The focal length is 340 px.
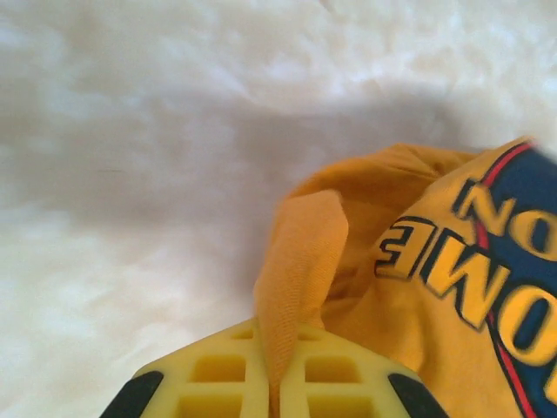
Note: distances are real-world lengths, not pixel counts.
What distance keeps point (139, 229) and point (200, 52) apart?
0.100 metres

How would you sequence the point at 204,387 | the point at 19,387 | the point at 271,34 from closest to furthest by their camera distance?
1. the point at 204,387
2. the point at 19,387
3. the point at 271,34

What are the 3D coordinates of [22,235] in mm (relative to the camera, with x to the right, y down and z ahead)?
(-119, 11, 160)

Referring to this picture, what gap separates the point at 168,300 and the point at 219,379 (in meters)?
0.102

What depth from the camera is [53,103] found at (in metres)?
0.170

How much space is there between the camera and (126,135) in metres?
0.174

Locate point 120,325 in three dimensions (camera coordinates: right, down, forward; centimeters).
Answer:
(-7.3, 5.4, 16.3)

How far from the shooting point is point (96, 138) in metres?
0.171

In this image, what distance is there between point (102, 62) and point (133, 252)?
3.95 inches

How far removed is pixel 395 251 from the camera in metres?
0.144

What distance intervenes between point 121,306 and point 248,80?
0.134 meters

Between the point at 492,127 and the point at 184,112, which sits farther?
the point at 492,127

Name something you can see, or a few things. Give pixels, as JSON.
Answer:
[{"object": "lettering", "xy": [486, 286]}, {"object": "shirt", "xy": [300, 261]}]

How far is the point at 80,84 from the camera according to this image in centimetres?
17.3

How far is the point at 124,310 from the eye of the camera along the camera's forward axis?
16.4cm

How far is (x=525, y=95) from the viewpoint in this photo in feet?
0.717

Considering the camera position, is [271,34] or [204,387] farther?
[271,34]

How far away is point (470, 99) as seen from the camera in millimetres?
211
